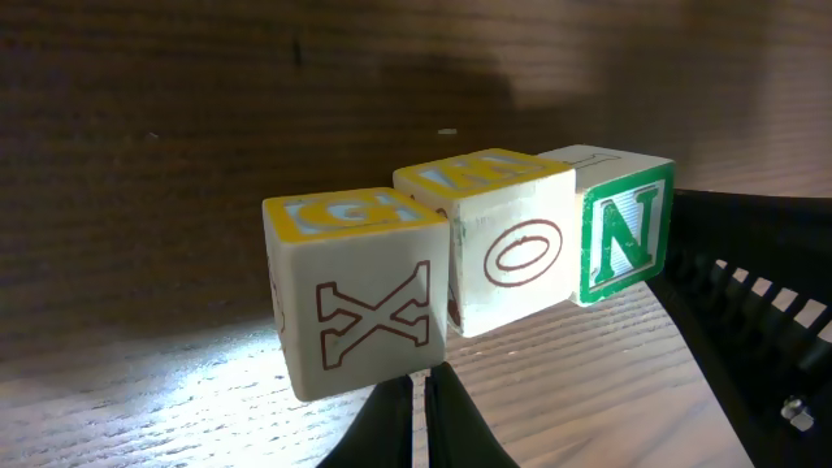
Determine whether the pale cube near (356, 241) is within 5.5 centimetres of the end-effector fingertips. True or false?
True
